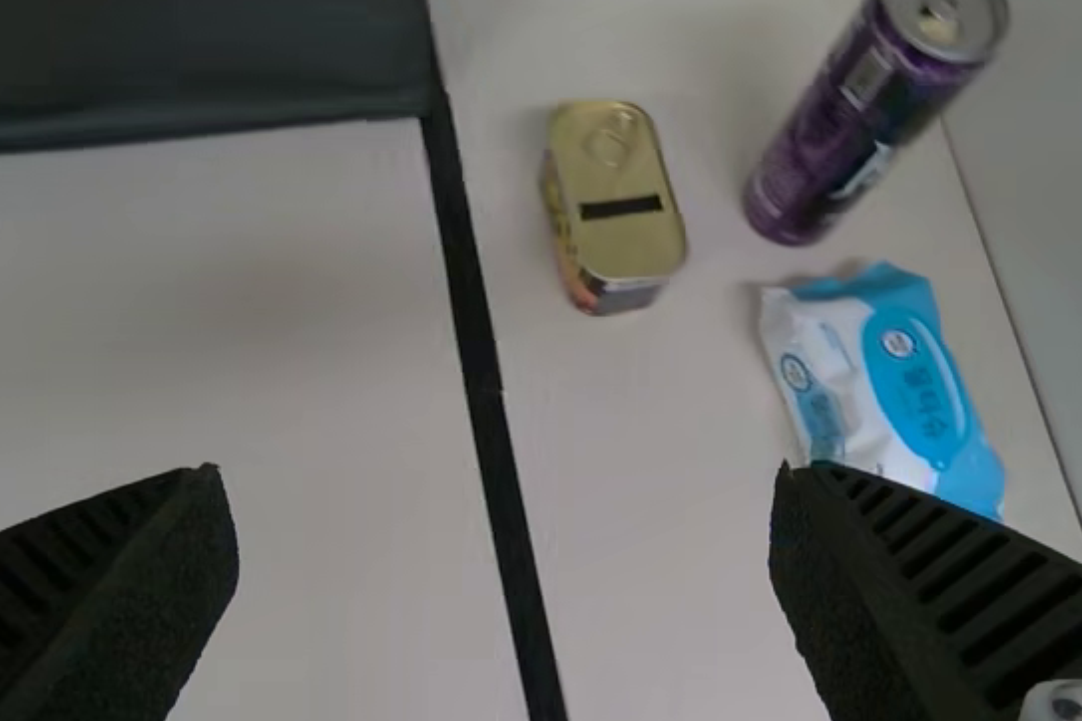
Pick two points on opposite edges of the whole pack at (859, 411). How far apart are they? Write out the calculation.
True size ~ 8.3 cm
Opposite edges: (796, 432), (961, 379)
Size in pixels = sqrt((961 - 796)**2 + (432 - 379)**2) = 173 px
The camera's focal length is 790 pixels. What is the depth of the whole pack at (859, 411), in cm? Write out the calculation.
Distance from the camera = focal length * true size / size in pixels = 790 * 8.3 / 173 = 37.9 cm
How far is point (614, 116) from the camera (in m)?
0.403
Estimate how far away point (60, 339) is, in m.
0.382
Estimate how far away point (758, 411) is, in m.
0.422
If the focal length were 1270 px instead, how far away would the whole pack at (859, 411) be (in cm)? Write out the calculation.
Distance from the camera = focal length * true size / size in pixels = 1270 * 8.3 / 173 = 60.9 cm
